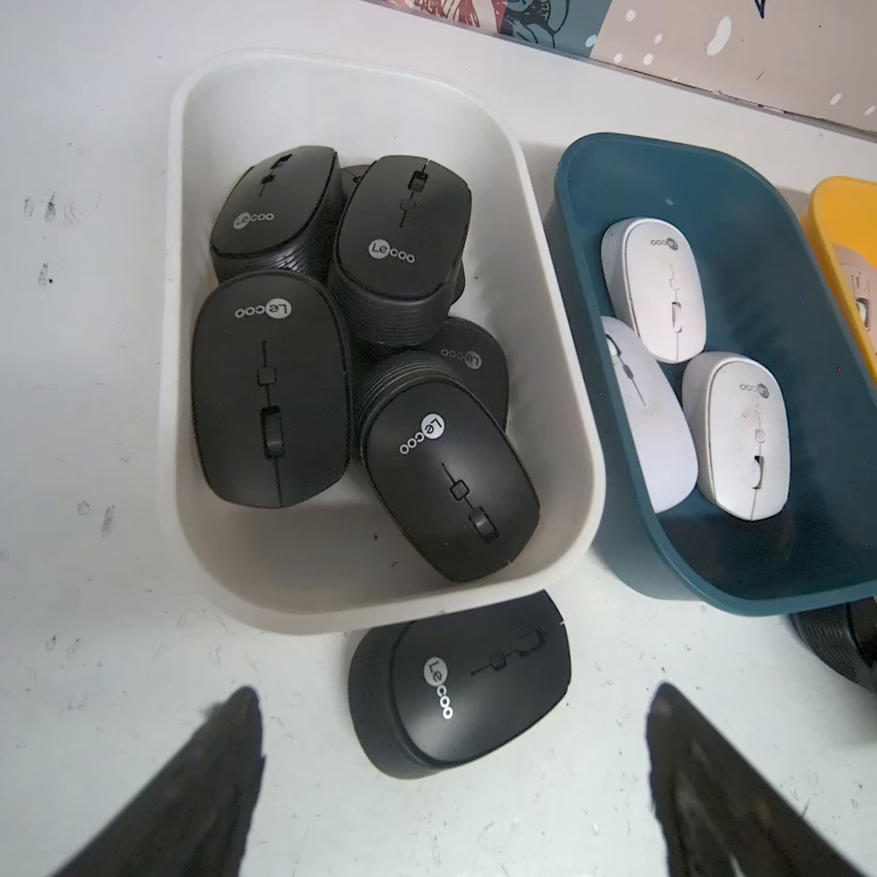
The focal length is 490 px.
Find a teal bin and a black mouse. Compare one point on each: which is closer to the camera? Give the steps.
Teal bin: pixel (837, 549), depth ≈ 25.9 cm
Black mouse: pixel (457, 680), depth ≈ 19.1 cm
Depths: 19.1 < 25.9
Answer: black mouse
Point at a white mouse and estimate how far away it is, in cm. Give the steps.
Pixel: (647, 257)
Opposite edges: (637, 219), (673, 362)
Apparent size = √((673 - 637)² + (362 - 219)²) = 147 px
Real size ≈ 8.8 cm
Depth = focal length · real size / apparent size = 490 · 8.8 / 147 = 29.3 cm
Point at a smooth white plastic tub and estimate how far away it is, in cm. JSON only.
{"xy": [340, 546], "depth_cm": 22.4}
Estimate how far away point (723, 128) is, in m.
0.437
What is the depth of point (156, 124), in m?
0.281
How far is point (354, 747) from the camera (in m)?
0.201
